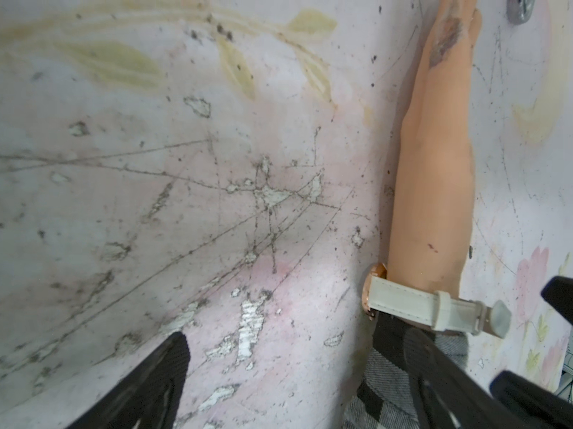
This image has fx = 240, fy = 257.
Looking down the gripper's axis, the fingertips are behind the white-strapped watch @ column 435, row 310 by 2.5 cm.
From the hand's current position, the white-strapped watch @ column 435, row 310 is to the right.
